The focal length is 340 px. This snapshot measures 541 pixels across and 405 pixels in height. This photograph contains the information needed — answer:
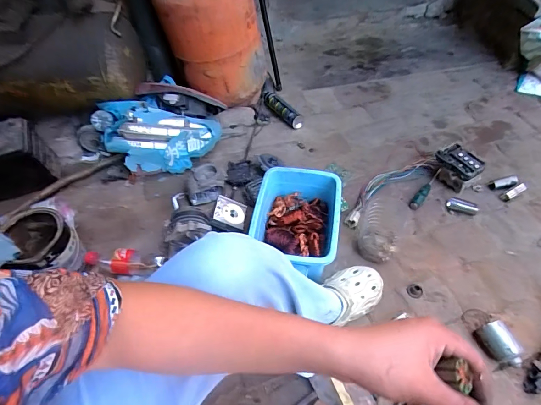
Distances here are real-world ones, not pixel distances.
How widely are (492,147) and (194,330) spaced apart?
1.13 meters

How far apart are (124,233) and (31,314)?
786 millimetres

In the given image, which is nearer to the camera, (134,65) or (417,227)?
(417,227)

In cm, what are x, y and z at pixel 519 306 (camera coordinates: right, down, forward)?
(55.9, 23.4, 76.8)

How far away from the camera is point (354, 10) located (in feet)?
4.79

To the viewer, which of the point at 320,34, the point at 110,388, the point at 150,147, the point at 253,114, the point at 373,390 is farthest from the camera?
the point at 320,34

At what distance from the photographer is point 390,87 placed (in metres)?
1.29

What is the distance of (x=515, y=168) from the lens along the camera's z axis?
3.350 ft

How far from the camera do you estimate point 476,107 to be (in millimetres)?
1190

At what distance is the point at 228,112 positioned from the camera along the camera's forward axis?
1.22 meters

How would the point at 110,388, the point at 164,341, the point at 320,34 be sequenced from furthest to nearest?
the point at 320,34 → the point at 110,388 → the point at 164,341

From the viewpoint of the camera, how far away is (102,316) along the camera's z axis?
290 millimetres

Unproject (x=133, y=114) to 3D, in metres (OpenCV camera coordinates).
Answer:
(-0.428, -0.276, 1.066)

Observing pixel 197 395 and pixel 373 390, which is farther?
pixel 197 395

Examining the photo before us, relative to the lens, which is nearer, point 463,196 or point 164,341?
point 164,341

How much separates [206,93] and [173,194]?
1.247 ft

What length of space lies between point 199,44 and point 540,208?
107.2 centimetres

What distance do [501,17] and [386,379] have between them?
5.027 ft

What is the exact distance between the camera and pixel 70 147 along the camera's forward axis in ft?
3.88

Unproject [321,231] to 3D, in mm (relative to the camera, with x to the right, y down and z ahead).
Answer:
(127, 72, 852)

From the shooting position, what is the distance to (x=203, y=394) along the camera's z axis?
39.5 cm

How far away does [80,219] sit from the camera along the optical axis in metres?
1.02

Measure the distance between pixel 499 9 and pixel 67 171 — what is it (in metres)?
1.67
